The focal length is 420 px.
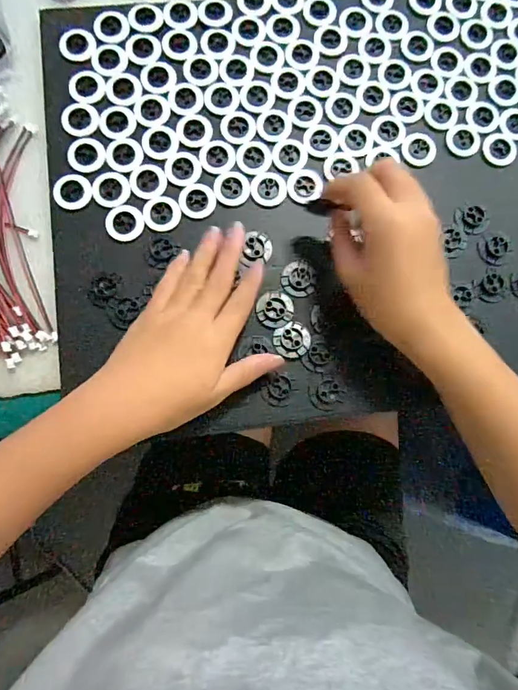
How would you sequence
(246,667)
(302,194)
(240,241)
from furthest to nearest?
1. (302,194)
2. (240,241)
3. (246,667)

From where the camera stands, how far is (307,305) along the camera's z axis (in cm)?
32.2

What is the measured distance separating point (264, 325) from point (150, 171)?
0.150 meters

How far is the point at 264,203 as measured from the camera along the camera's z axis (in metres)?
0.337

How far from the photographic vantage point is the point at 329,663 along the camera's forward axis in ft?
0.751

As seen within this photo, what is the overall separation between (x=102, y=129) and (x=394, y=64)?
9.70 inches

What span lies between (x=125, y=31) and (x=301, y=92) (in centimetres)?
15.1

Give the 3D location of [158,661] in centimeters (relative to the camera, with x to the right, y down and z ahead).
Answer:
(-5.6, 17.6, 22.7)

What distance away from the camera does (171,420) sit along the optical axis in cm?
27.5

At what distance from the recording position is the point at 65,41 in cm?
34.9

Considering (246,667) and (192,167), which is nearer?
(246,667)

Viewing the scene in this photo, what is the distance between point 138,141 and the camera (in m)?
0.339

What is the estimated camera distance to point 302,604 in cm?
27.7

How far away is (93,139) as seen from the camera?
0.339 meters

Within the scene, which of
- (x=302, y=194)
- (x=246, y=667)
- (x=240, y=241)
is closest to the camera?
(x=246, y=667)

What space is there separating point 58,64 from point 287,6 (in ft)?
0.639

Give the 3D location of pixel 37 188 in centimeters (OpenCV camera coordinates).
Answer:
(-17.0, -12.0, 33.2)

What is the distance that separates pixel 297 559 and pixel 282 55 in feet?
1.386

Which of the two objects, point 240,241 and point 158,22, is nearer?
point 240,241

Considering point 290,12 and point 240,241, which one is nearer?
point 240,241

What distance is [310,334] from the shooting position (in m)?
0.318

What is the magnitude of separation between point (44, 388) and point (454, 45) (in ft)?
1.439

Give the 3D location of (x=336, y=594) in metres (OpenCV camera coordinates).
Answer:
(0.057, 0.183, 0.301)
